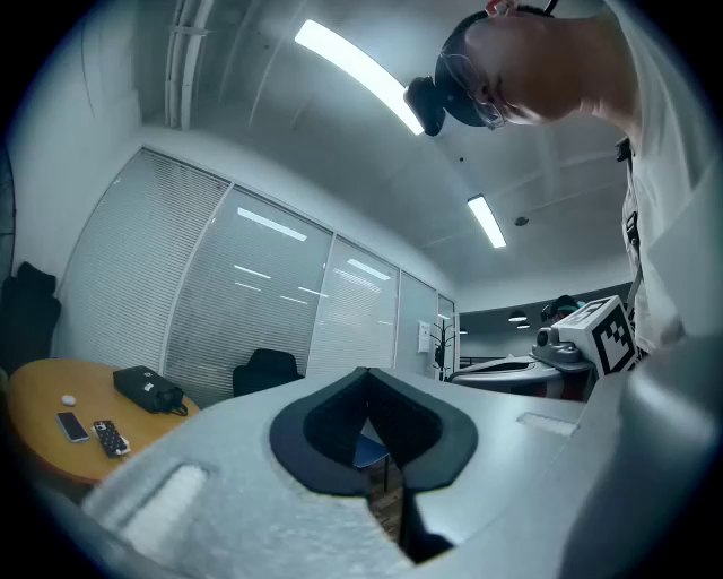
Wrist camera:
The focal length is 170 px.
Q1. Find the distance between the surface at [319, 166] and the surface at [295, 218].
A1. 82.5 cm

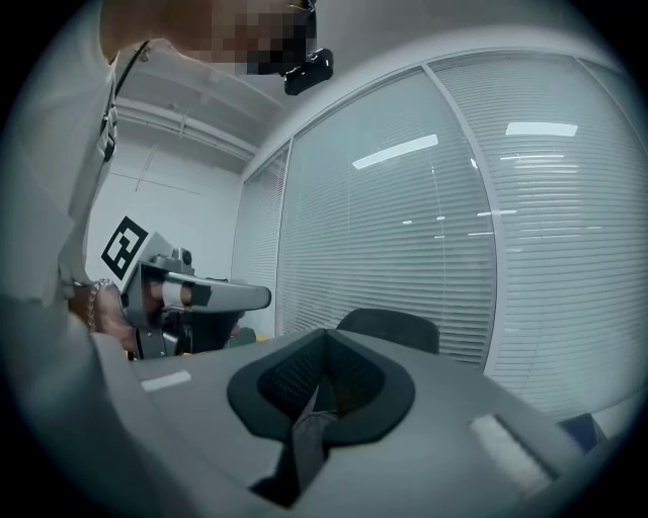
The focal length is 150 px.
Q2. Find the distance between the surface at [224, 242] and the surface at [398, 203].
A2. 200.0 cm

